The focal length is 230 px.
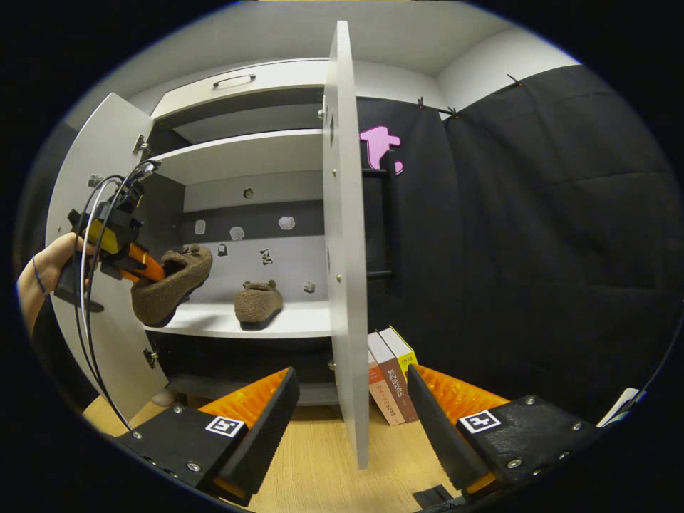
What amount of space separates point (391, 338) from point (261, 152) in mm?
625

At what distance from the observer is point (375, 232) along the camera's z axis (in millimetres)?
932

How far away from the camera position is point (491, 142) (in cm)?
79.4

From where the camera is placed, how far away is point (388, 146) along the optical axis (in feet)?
3.142

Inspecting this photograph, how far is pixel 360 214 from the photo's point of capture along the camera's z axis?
0.501 ft

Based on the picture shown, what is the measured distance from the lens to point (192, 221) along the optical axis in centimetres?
64.8

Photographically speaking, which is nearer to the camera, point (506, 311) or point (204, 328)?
point (204, 328)

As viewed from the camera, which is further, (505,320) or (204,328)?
(505,320)

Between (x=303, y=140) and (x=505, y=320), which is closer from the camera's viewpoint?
(x=303, y=140)

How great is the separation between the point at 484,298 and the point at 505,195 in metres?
0.517

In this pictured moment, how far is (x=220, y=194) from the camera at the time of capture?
0.660m

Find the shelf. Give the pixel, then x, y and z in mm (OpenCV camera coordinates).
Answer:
[298,324], at (-94, 167, 469)

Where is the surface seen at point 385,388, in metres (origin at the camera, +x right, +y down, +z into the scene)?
(0.093, 0.332, 0.421)

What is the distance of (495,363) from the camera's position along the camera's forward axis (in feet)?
2.363

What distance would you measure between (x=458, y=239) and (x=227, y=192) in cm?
96.8

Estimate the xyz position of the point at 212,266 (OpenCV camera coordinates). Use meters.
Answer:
(-0.425, 0.036, 0.663)

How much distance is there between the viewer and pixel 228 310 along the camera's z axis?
1.849 ft

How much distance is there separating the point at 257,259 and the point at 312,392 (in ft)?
1.525
